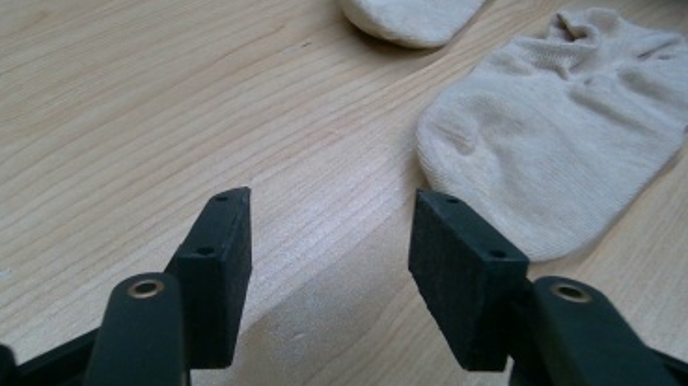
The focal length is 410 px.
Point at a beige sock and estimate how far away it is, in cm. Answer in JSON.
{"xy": [552, 133], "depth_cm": 15.8}
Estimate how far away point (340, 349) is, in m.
0.12
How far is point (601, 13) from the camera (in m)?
0.20
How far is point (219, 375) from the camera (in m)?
0.11
